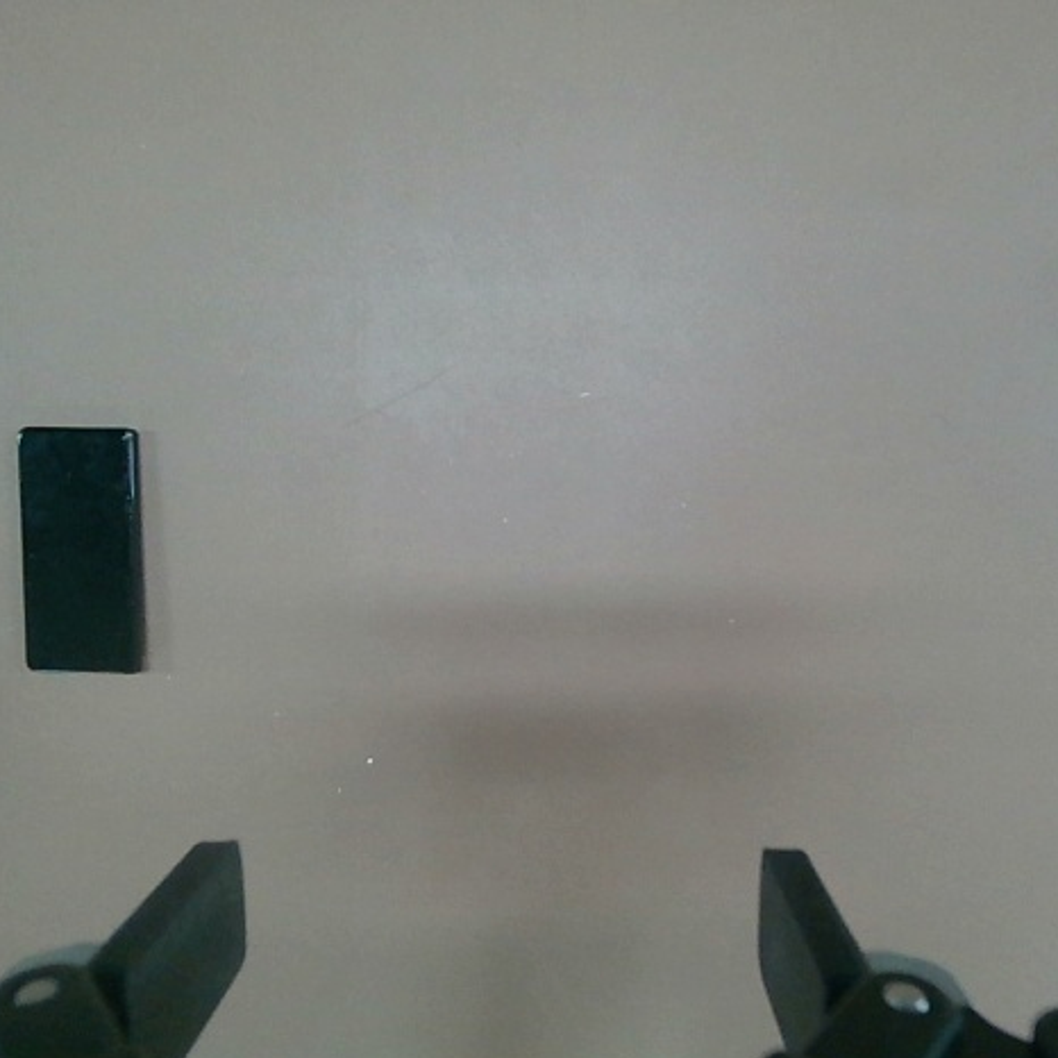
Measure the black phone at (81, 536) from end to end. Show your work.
Real span ≈ 15.6 cm
Opposite edges: (78, 428), (86, 671)
Apparent span = √((86 - 78)² + (671 - 428)²) = 243 px
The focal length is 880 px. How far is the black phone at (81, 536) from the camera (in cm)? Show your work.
Distance = focal length × real span / apparent span = 880 × 15.6 / 243 = 56.5 cm
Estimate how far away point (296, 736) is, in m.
0.579
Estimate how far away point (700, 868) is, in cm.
59.7
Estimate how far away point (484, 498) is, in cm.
56.5
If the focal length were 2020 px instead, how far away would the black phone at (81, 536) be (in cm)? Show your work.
Distance = focal length × real span / apparent span = 2020 × 15.6 / 243 = 129.7 cm
